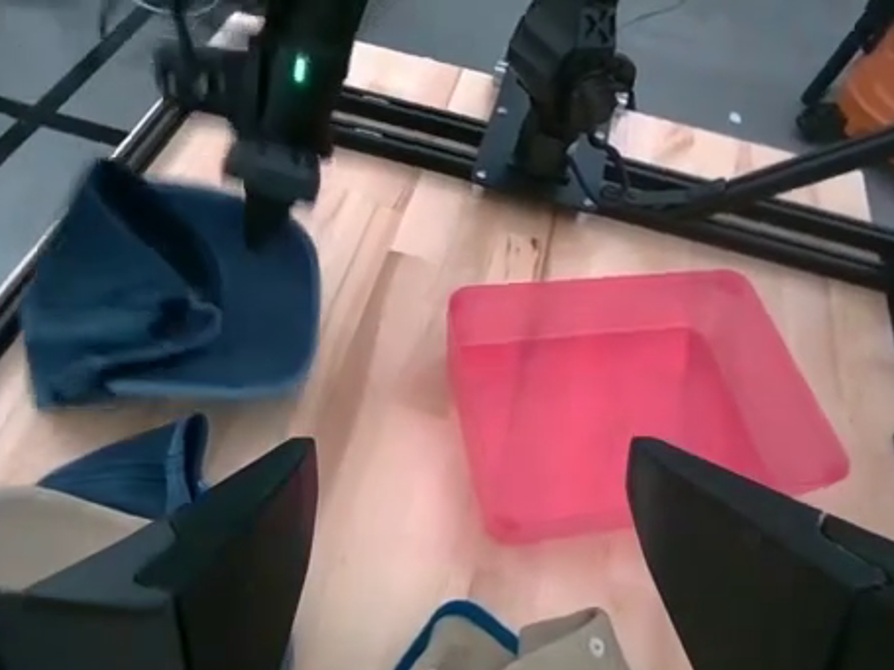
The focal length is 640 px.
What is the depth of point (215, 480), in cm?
45.1
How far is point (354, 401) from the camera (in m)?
0.497
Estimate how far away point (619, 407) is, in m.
0.519
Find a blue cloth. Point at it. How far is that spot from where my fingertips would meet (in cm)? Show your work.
Where the fingertips would meet: pixel (479, 470), depth ≈ 11.0 cm
Blue cloth: pixel (167, 313), depth ≈ 48.8 cm
Ahead = object depth - fingertip depth = 48.8 - 11.0 = 37.8 cm
Right of the fingertips ≈ -20.4 cm
Down from the fingertips ≈ -5.5 cm
Distance = √(ahead² + right² + down²) = √(37.8² + (-20.4)² + (-5.5)²) = 43.3 cm
